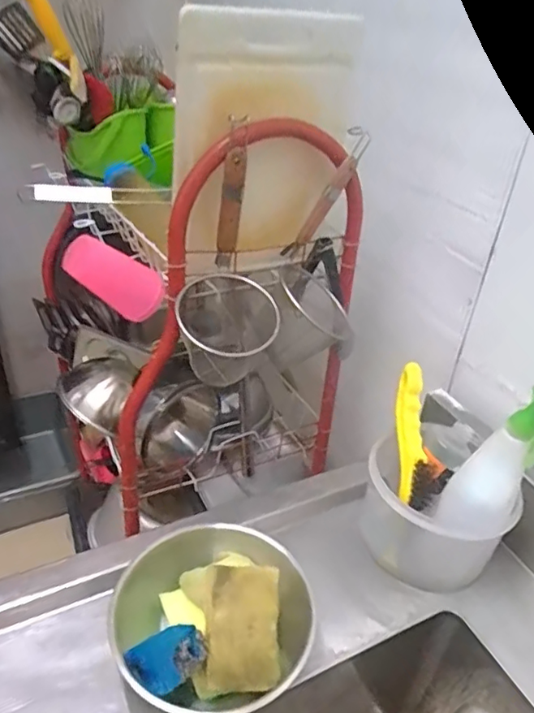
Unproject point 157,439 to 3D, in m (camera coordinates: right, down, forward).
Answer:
(-0.201, 0.152, 1.025)

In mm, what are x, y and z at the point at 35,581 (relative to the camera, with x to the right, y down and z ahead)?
(-258, 251, 628)

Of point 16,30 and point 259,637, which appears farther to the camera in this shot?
point 16,30

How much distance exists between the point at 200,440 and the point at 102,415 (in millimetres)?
189

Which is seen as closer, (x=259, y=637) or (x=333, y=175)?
(x=259, y=637)

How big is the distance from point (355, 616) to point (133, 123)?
3.023 feet

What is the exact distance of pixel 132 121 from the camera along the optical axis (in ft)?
3.458

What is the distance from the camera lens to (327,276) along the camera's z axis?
867mm

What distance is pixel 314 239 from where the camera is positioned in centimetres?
83.1

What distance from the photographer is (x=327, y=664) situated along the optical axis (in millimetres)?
586

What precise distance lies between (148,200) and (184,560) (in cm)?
56.2

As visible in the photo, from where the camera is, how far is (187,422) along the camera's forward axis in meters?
1.011

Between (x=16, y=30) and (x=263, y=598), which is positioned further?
(x=16, y=30)

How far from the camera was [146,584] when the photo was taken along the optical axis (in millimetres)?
605

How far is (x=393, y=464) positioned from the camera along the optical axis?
73.6 cm

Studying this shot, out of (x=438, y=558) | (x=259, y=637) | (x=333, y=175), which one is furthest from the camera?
(x=333, y=175)

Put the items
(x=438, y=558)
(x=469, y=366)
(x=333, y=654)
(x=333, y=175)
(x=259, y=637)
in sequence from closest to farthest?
(x=259, y=637), (x=333, y=654), (x=438, y=558), (x=333, y=175), (x=469, y=366)

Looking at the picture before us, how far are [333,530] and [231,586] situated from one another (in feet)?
0.705

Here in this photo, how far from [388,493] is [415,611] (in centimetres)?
14.0

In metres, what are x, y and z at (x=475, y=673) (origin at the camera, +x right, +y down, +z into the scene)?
(0.233, 0.352, 0.623)

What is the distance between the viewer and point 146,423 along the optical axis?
37.61 inches

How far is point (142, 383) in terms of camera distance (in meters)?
0.813

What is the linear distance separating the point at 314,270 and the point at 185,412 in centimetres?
34.6
